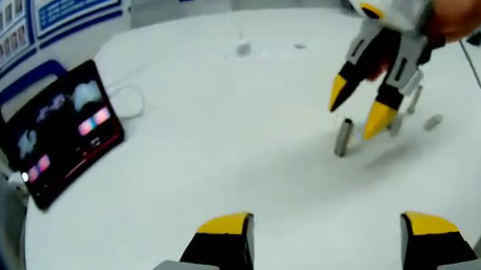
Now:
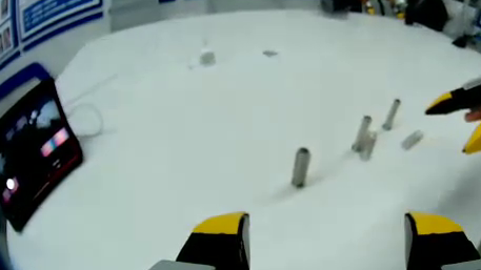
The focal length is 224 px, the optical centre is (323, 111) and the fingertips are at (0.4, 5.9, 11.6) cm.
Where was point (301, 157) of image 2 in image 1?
[345, 129]
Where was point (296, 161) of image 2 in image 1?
[339, 134]
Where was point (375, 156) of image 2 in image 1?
[400, 137]
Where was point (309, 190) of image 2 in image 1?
[347, 162]
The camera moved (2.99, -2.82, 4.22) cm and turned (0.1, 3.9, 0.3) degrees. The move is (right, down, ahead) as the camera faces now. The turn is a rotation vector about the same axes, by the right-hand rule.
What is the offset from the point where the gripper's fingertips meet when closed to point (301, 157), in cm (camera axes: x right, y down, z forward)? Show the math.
Match in image 1: (345, 129)
Lens distortion: small
With the camera's turn undone = (345, 129) rotated by (-0.1, -3.9, -0.3) degrees = (330, 129)
Shift in x = 330 - 301 = 29 px
Pixels from centre = 330 - 323 = 7 px
Depth = (focal length * move right - pixels from centre * move ahead) / shift = (224 * 2.99 - 7 * 4.22) / 29 = (669.76 - 29.54) / 29 = 640.22 / 29 = 22.1 cm
Right of the camera = (x - centre x) * depth / focal length = (301 - 323) * 22.1 / 224 = -2.2 cm
Down from the camera = (y - centre y) * depth / focal length = (157 - 111) * 22.1 / 224 = 4.5 cm
Offset = (right, down, depth) - fingertips = (-2.2, 4.5, 22.1) - (0.4, 5.9, 11.6) = (-2.6, -1.4, 10.5) cm
Is that point where the fingertips would close? no
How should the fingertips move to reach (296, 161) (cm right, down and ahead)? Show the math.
Match in image 1: (339, 134)
Lens distortion: small
With the camera's turn undone = (339, 134) rotated by (-0.1, -3.9, -0.3) degrees = (324, 134)
Shift in x = 324 - 296 = 28 px
Pixels from centre = 324 - 323 = 1 px
Depth = (focal length * move right - pixels from centre * move ahead) / shift = (224 * 2.99 - 1 * 4.22) / 28 = (669.76 - 4.22) / 28 = 665.54 / 28 = 23.8 cm
Right of the camera ~ -3.0 cm
Down from the camera ~ 5.4 cm
Offset = (right, down, depth) - fingertips = (-3.0, 5.4, 23.8) - (0.4, 5.9, 11.6) = (-3.4, -0.5, 12.2) cm
Is that point where the fingertips would close? no
